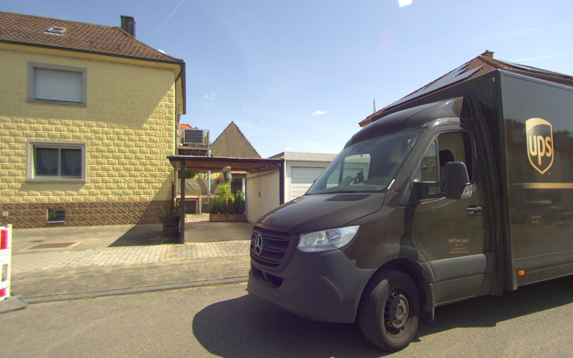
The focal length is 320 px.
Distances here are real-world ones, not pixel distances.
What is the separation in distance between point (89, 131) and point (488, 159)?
1373 cm

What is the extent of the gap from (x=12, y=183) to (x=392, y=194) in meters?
14.2

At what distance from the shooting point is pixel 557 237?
397 cm

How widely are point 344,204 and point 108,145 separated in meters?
12.6

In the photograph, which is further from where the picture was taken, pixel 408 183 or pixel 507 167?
pixel 507 167

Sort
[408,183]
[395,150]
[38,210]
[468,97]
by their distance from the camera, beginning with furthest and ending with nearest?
1. [38,210]
2. [395,150]
3. [468,97]
4. [408,183]

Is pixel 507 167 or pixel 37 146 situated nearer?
pixel 507 167

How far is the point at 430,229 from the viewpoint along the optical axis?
10.3ft

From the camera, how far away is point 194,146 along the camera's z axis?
18.8 meters

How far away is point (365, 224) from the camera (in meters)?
2.94

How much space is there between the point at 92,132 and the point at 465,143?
13.3 metres

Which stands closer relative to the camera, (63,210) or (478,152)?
(478,152)

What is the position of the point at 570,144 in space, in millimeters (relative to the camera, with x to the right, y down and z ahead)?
(3919, -459, 4264)

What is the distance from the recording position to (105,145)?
42.2 feet

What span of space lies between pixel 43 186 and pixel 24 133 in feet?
6.57

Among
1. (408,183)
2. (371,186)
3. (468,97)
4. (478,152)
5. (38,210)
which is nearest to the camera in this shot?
(408,183)

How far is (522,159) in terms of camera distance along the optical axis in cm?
364

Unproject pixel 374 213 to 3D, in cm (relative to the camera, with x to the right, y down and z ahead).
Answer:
(82, 31, 293)

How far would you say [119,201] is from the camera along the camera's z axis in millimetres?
12986

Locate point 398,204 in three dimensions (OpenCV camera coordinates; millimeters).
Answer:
(1091, 244, 3045)

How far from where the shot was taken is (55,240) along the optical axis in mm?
8603

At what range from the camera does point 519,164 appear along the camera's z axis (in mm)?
3666

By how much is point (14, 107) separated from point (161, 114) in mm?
5045
